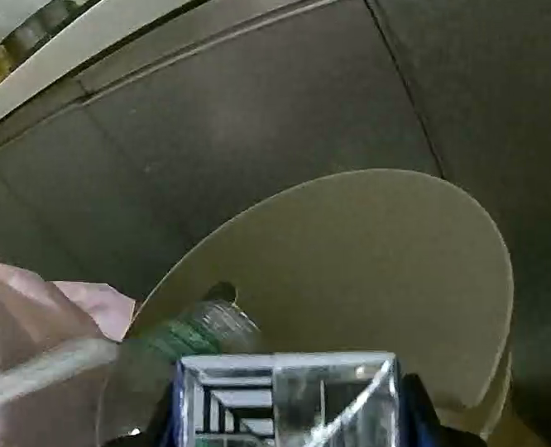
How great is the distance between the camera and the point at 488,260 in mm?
186

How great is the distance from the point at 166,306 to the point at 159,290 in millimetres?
12

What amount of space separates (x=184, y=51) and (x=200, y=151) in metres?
0.118

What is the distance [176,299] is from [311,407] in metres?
0.224

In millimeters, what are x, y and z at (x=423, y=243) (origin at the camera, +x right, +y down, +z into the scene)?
(72, 9, 239)

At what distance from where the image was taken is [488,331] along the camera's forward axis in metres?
0.169

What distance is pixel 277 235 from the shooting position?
0.967 feet

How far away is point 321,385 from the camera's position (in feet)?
0.306

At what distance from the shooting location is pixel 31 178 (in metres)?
0.756

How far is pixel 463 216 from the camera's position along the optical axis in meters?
0.213

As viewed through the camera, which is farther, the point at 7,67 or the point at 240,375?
the point at 7,67

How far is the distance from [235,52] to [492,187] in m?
0.232

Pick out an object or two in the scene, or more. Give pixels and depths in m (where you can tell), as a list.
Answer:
- bin (371, 234): 0.265 m
- blue drink carton (338, 432): 0.090 m
- bottle (198, 337)

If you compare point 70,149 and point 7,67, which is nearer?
point 70,149

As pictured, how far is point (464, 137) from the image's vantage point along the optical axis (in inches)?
13.89

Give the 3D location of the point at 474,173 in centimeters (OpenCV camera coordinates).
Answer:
(15.3, -4.0, 37.0)

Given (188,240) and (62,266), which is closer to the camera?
(188,240)

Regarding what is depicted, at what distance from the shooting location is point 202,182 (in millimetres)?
547
